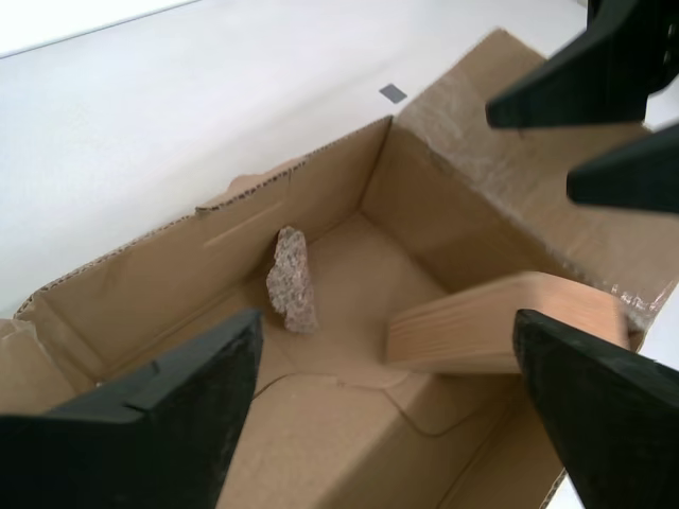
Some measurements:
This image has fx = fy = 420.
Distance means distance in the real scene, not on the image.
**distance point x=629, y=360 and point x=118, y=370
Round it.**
about 26 cm

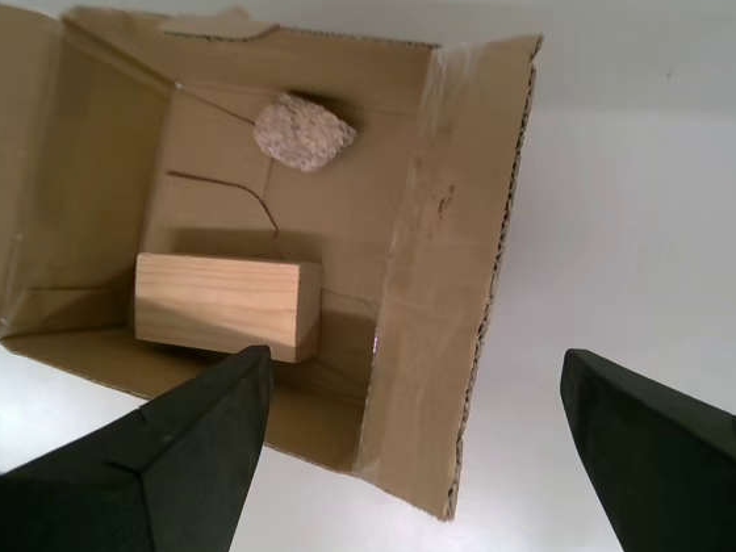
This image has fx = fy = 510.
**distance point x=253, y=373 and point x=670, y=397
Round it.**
about 7 cm

